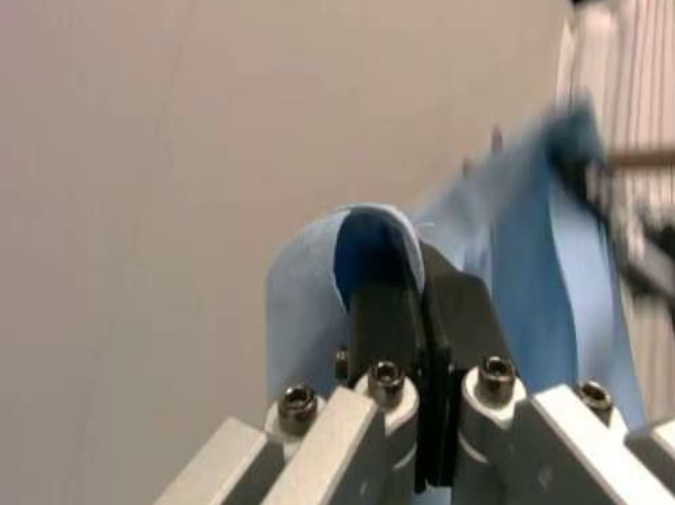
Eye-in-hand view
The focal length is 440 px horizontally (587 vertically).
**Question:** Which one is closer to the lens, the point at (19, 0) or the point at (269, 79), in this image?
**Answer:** the point at (19, 0)

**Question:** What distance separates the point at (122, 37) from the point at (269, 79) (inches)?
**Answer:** roughly 8.9 inches

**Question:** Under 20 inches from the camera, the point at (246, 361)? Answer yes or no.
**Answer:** no

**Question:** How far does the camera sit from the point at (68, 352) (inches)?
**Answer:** roughly 20.7 inches

